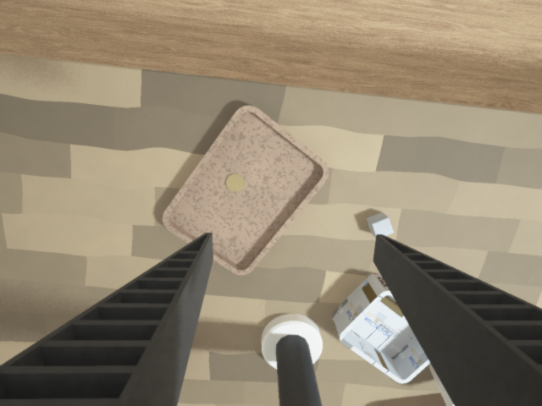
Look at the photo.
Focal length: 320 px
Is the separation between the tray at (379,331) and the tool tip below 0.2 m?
No.

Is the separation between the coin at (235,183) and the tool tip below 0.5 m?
Yes.

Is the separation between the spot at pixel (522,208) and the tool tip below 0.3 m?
No.

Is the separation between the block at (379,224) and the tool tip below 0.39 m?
Yes.

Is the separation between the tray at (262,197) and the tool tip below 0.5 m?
Yes.

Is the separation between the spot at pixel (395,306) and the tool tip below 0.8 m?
Yes.

